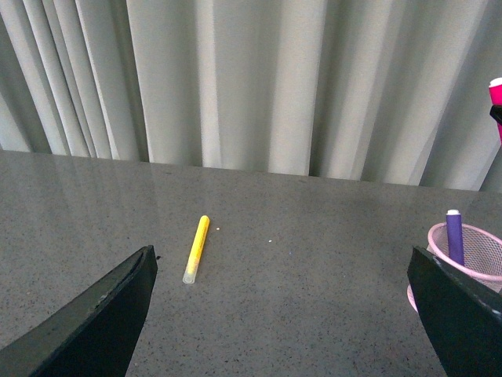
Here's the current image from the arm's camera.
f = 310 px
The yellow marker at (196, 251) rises 1.6cm from the tabletop.
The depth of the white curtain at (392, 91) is 60.1cm.
